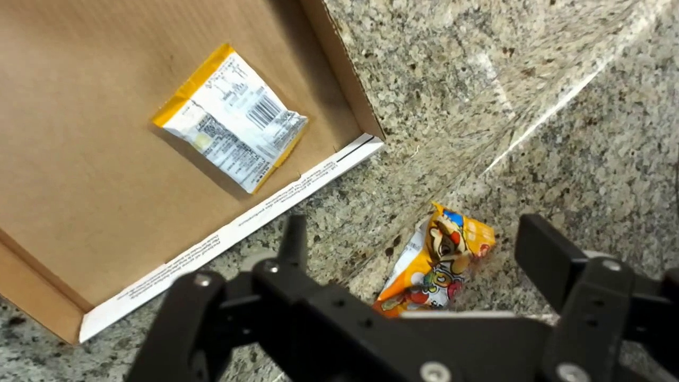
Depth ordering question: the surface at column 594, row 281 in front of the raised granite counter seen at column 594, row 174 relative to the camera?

yep

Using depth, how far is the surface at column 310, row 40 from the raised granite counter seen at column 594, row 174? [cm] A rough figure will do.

31 cm

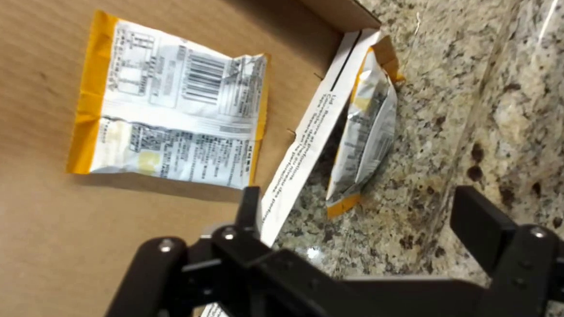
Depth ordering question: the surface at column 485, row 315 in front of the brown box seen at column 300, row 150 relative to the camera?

yep

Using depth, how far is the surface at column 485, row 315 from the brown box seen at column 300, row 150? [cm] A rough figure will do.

18 cm

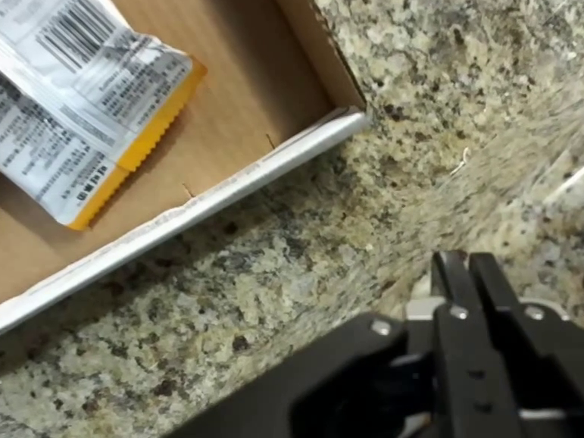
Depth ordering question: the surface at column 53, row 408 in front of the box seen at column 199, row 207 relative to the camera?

nope

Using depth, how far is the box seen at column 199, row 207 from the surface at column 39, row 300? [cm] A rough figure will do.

7 cm

